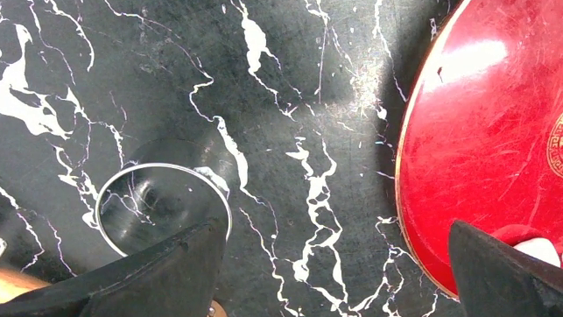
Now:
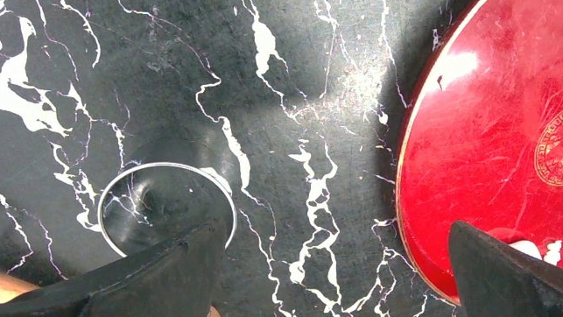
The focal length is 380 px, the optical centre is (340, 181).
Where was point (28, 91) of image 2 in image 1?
[29, 96]
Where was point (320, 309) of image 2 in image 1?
[327, 307]
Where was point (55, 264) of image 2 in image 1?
[65, 262]
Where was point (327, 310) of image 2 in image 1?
[333, 308]
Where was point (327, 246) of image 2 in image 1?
[330, 244]
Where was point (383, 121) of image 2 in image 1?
[382, 116]
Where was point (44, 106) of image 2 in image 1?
[44, 110]
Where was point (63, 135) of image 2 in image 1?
[64, 138]
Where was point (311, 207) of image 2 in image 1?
[311, 205]
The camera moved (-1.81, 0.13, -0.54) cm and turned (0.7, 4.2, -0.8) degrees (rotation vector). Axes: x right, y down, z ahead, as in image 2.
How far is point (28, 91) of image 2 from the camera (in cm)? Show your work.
Match in image 1: (29, 96)
Lens distortion: too large to triangulate
Depth by eye ≈ 18.9 cm
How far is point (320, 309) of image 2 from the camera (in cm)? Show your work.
Match in image 1: (327, 307)
Lens distortion: small
Corrected for the turn = (327, 307) rotated by (-0.7, -4.2, 0.8) degrees = (297, 312)
Shift in x = 297 - 320 = -23 px
Pixels from centre = 297 - 340 = -43 px
Depth = (focal length × move right - pixels from centre × move ahead) / shift = (380 × (-1.81) - (-43) × (-0.54)) / (-23) = (-687.8 - 23.22) / (-23) = -711.02 / (-23) = 30.9 cm
